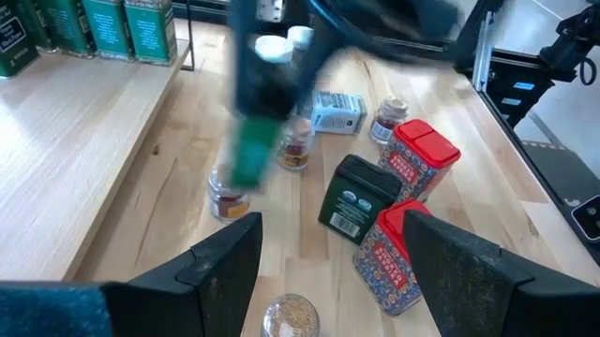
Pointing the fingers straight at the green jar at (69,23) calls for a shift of 27.7cm left and 9.7cm up.
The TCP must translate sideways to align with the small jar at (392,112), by 10.8cm right.
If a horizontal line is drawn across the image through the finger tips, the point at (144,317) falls below it.
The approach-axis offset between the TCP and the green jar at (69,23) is 28.4cm.
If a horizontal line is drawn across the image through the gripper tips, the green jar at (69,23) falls above it.
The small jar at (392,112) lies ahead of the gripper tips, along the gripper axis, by 30.6cm.
